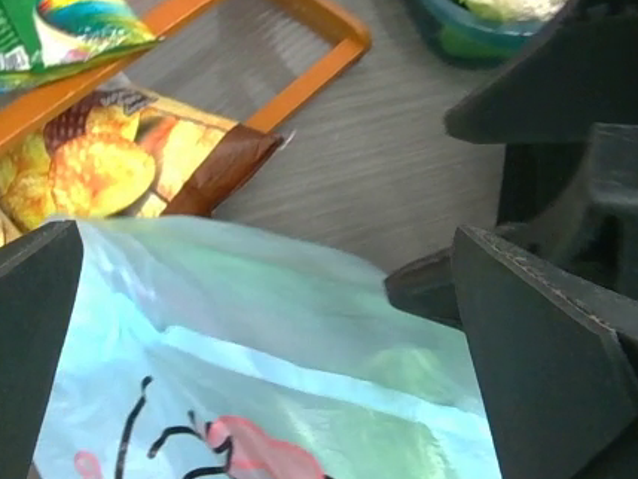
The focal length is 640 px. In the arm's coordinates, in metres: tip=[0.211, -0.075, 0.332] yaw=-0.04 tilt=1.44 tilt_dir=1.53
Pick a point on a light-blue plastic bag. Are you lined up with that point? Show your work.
Light-blue plastic bag: pixel (261, 394)
Spot straight below the gripper: (240, 416)
Error right in the picture: about 0.010 m
Error up in the picture: about 0.008 m
Picture right, in the arm's axes = (cos(yaw), sin(yaw)) = (cos(-0.04), sin(-0.04)) = (0.999, -0.040)
Picture up, in the arm's axes = (-sin(yaw), cos(yaw)) = (0.040, 0.999)
Move = error right * picture right + error up * picture up = 0.010 * (0.999, -0.040) + 0.008 * (0.040, 0.999) = (0.010, 0.008) m
New position = tip + move = (0.211, -0.075) + (0.010, 0.008) = (0.221, -0.067) m
Distance to move = sqrt(0.010^2 + 0.008^2) = 0.013 m
Lined up (within 0.02 m)? 0.013 < 0.02, so yes
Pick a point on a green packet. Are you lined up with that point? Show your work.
Green packet: pixel (11, 6)
Spot straight below the gripper: (240, 416)
Error right in the picture: about -0.140 m
Error up in the picture: about 0.208 m
Picture right, in the arm's axes = (cos(yaw), sin(yaw)) = (cos(-0.04), sin(-0.04)) = (0.999, -0.040)
Picture up, in the arm's axes = (-sin(yaw), cos(yaw)) = (0.040, 0.999)
Move = error right * picture right + error up * picture up = -0.140 * (0.999, -0.040) + 0.208 * (0.040, 0.999) = (-0.132, 0.213) m
New position = tip + move = (0.211, -0.075) + (-0.132, 0.213) = (0.079, 0.138) m
Distance to move = sqrt((-0.132)^2 + 0.213^2) = 0.251 m
Lined up (within 0.02 m)? 0.251 >= 0.02, so no
